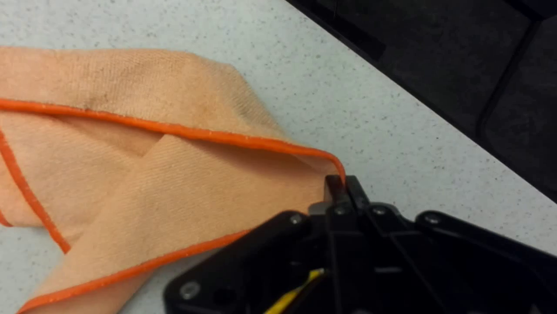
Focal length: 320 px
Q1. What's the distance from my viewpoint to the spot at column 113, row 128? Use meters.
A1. Maybe 0.209 m.

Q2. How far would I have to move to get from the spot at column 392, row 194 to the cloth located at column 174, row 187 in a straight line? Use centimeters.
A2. Roughly 15.6 cm in a straight line.

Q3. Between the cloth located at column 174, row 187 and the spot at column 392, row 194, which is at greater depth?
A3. My answer is the spot at column 392, row 194.

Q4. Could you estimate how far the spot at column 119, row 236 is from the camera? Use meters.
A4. Estimated at 0.193 m.

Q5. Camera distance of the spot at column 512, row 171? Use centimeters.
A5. 24.3 cm or so.

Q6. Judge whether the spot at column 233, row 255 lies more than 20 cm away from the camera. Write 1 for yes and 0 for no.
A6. 0

